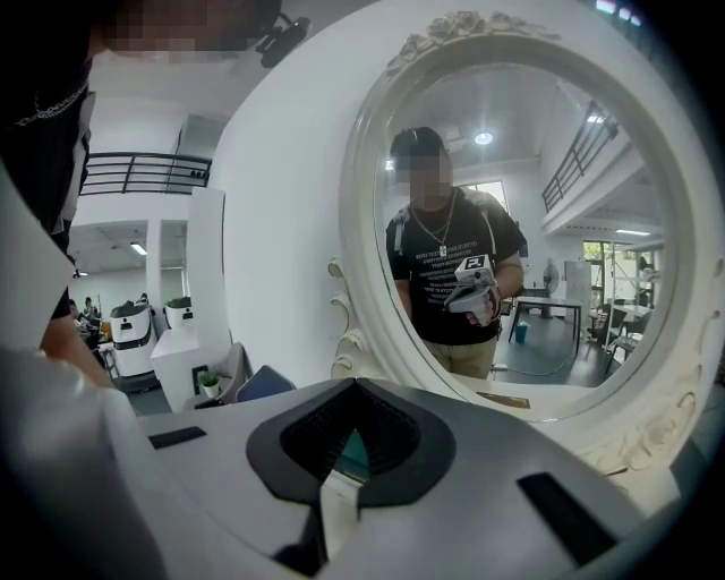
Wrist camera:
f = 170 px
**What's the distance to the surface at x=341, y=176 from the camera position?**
~9.9 in

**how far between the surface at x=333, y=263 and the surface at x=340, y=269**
~0.7 in

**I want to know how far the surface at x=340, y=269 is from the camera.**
~10.5 in

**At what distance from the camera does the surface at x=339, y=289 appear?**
~12.8 in

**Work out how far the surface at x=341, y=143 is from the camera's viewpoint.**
~11.1 in

